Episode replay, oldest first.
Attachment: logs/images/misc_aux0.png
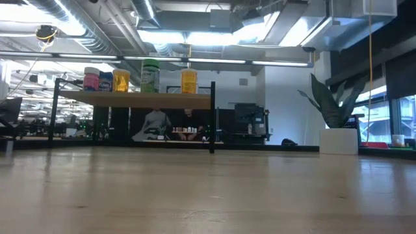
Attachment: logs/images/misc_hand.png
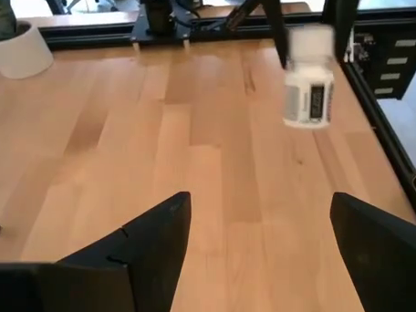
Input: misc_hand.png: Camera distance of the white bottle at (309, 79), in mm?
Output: 210 mm
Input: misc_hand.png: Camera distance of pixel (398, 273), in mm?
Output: 66 mm
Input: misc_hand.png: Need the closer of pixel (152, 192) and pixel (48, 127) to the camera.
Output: pixel (152, 192)
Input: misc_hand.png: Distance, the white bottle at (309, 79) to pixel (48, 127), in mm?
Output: 449 mm
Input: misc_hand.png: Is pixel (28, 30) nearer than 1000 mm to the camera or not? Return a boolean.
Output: true
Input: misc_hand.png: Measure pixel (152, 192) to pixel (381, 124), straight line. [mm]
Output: 360 mm
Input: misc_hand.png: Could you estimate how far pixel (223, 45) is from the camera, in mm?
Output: 651 mm
